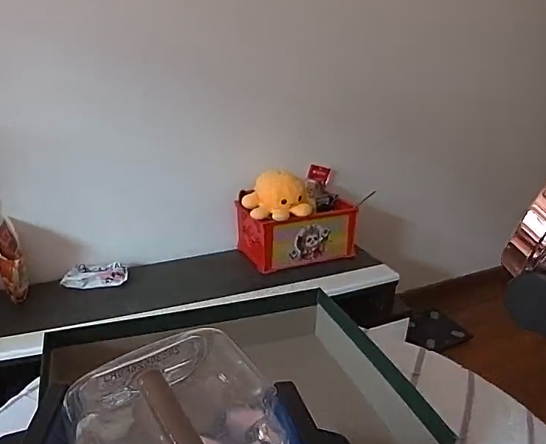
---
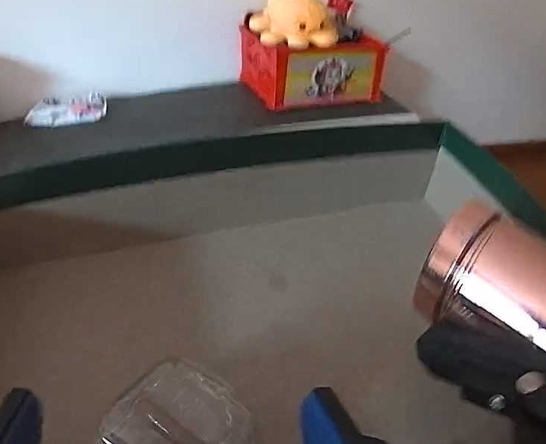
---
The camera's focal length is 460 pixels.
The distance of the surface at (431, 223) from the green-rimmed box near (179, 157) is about 0.15 metres.
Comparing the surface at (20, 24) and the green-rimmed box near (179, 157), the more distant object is the surface at (20, 24).
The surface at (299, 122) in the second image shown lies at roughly 1.04 metres from the camera.
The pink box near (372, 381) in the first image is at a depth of 0.38 metres.
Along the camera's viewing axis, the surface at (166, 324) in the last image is 0.19 metres out.
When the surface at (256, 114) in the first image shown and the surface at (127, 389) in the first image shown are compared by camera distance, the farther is the surface at (256, 114) in the first image shown.
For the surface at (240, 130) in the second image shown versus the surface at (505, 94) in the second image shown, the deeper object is the surface at (505, 94) in the second image shown.
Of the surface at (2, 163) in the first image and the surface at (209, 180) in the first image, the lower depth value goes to the surface at (2, 163) in the first image.
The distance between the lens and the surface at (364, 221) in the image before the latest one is 1.71 metres.
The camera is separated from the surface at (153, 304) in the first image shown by 1.15 metres.
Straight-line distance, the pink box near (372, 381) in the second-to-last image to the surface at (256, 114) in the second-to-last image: 1.13 metres.
